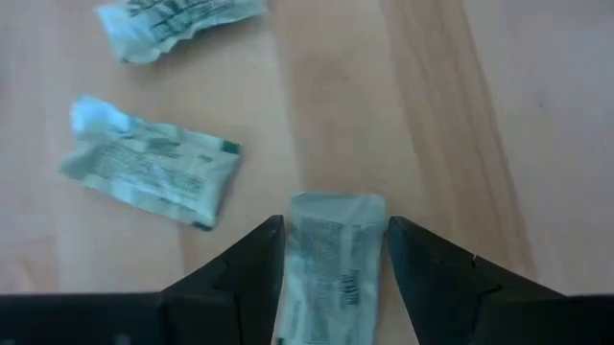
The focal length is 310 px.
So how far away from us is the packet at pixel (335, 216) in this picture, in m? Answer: 0.109 m or so.
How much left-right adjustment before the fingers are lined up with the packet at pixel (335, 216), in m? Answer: It comes to 0.001 m left.
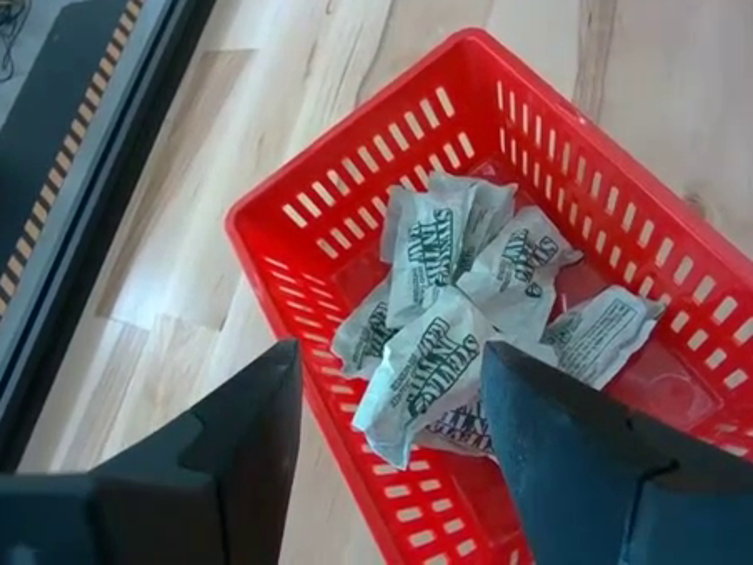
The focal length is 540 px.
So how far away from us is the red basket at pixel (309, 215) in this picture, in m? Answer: 0.209 m or so.
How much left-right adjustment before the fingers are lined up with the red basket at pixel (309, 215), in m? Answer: It comes to 0.024 m left.
